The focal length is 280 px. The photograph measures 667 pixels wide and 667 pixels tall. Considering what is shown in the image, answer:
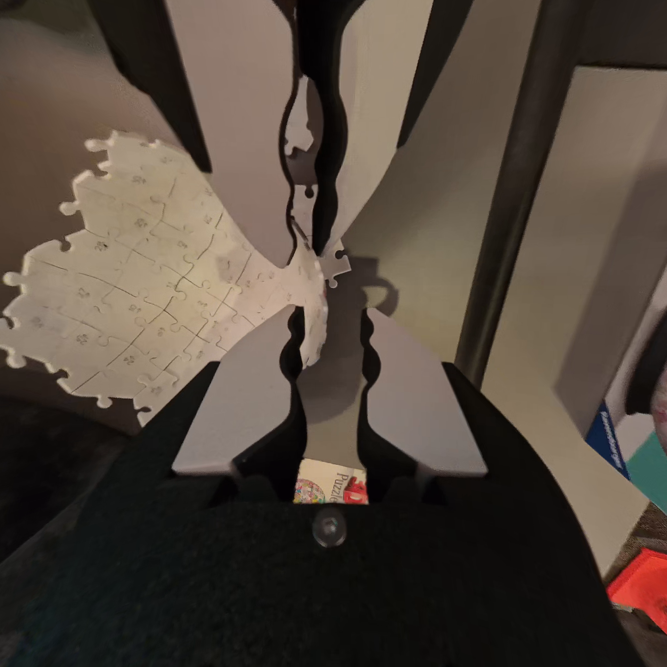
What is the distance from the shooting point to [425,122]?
0.509ft

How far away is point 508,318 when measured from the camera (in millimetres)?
188

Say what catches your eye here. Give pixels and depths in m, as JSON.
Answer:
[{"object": "blue box", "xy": [606, 444], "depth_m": 0.197}, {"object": "shell", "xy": [126, 288], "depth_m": 0.156}, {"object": "dark rail", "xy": [505, 216], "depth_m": 0.168}]

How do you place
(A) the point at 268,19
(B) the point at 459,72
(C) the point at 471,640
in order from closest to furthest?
(C) the point at 471,640 → (A) the point at 268,19 → (B) the point at 459,72

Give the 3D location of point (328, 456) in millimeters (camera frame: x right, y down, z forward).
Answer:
(-4, 104, 237)

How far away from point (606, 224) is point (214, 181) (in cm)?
21.4

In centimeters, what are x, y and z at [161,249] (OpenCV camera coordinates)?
(-10.0, -4.8, 16.2)

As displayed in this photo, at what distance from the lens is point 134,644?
0.122ft

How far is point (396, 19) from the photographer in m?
0.072

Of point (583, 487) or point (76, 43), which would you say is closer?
point (76, 43)

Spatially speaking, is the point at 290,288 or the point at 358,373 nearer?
the point at 290,288

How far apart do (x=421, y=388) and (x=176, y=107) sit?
0.096 meters

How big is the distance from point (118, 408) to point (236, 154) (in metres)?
0.245

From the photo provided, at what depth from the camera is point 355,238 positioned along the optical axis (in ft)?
0.584

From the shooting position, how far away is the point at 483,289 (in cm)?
18.3

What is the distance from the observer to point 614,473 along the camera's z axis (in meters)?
0.223

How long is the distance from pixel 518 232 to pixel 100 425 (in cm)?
35.1

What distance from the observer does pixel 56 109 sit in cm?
16.4
